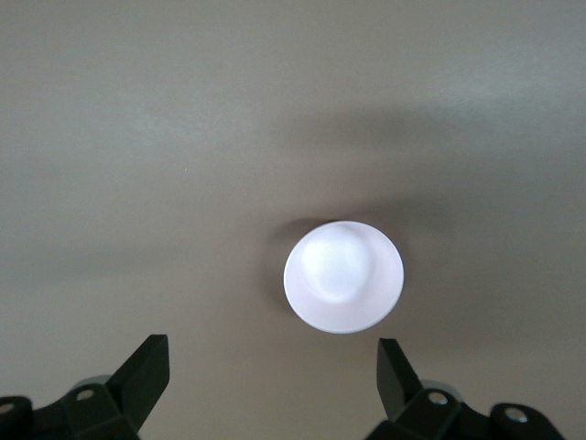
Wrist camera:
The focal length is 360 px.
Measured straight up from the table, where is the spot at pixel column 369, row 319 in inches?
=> 1.5 inches
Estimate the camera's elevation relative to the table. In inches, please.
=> 14.6 inches
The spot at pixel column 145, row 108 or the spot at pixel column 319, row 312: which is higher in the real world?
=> The spot at pixel column 319, row 312
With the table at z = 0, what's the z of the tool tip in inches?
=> 8.9 inches
